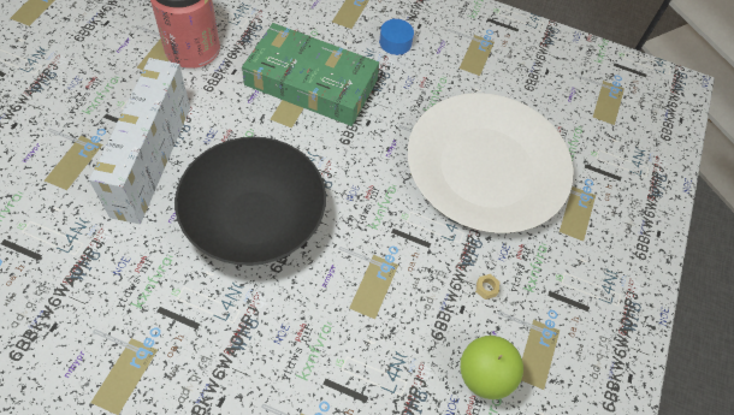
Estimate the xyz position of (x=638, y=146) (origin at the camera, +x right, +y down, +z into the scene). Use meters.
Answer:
(0.389, -0.088, 0.922)

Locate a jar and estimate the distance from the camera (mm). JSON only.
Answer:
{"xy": [184, 13], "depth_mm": 836}

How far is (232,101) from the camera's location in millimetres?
906

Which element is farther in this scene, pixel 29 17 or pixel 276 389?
pixel 29 17

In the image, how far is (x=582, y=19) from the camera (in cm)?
221.1

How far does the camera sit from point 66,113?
0.87 m

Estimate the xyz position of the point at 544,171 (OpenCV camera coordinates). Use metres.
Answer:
(0.241, -0.049, 0.877)

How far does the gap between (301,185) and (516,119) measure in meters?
0.32

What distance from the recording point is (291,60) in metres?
0.90

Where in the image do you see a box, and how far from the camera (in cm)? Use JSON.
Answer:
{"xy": [141, 142], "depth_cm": 75.5}

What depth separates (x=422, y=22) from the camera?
101.2 centimetres

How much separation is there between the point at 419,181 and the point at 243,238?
234 millimetres

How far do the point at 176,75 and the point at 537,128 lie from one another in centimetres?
48.8

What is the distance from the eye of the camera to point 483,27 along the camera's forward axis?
3.337 feet

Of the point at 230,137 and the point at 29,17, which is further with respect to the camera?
the point at 29,17

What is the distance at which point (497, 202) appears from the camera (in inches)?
33.53

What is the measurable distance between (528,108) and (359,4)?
321mm

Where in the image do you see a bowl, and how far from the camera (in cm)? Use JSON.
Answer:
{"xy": [250, 201], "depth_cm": 82.4}

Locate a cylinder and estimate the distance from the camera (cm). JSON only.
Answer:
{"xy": [396, 36], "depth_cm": 95.8}

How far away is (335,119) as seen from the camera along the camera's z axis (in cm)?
90.2

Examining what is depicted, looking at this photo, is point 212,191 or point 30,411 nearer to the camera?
point 30,411
